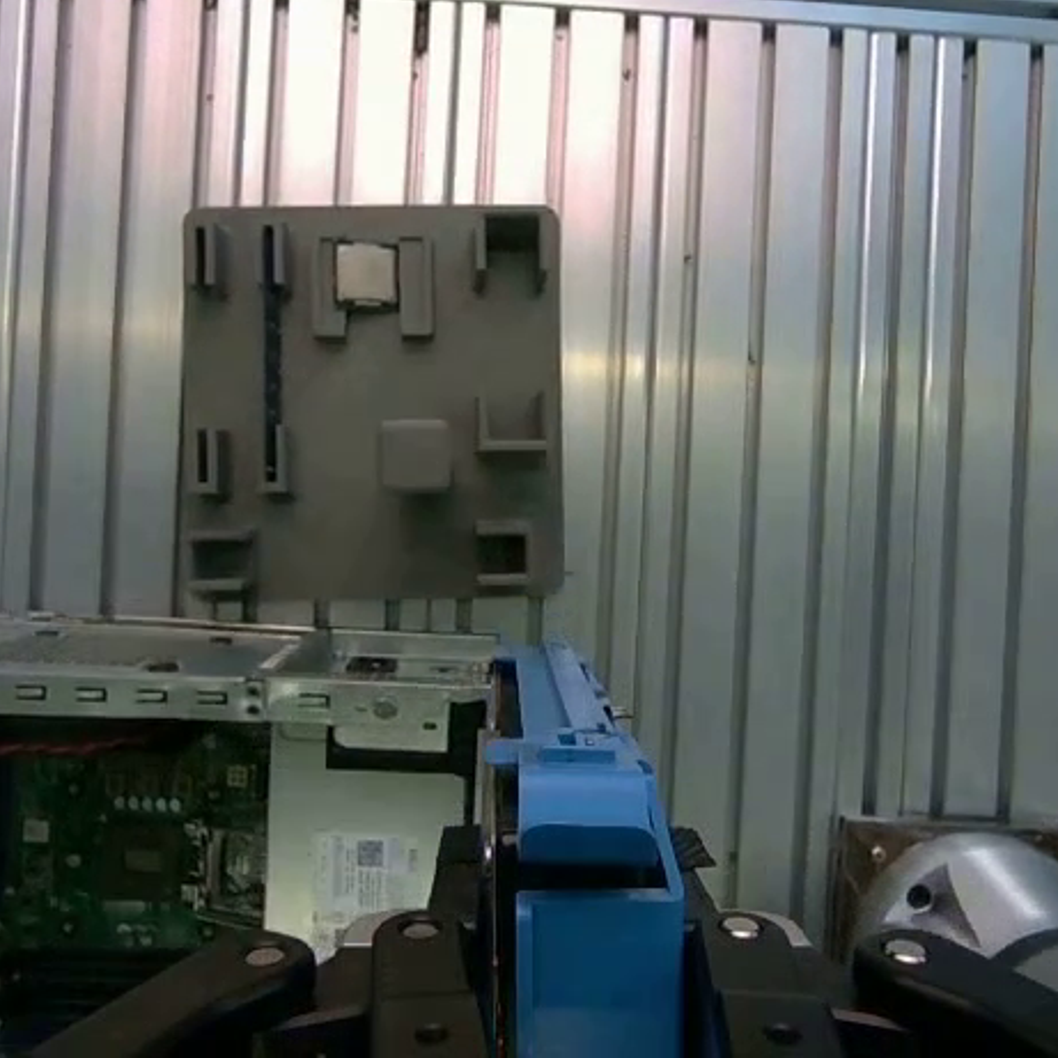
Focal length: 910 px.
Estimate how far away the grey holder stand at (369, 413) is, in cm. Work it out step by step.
Physical span ≈ 21.5 cm
Opposite edges: (367, 210), (371, 598)
Span in the image = √((371 - 367)² + (598 - 210)²) = 388 px
Distance = focal length · physical span / span in the image = 910 · 21.5 / 388 = 50.4 cm
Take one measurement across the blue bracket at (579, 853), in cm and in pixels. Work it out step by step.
Physical span ≈ 2.1 cm
Opposite edges: (523, 859), (671, 844)
Span in the image = √((671 - 523)² + (859 - 844)²) = 149 px
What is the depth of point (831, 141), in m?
0.526
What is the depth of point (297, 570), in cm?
50.2
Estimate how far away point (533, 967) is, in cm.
11.5
